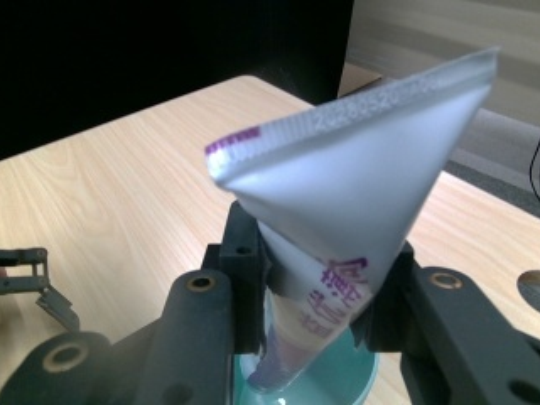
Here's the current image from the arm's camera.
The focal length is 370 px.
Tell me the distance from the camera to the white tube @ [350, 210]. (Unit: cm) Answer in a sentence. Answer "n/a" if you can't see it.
The depth at the white tube @ [350, 210] is 6.2 cm.
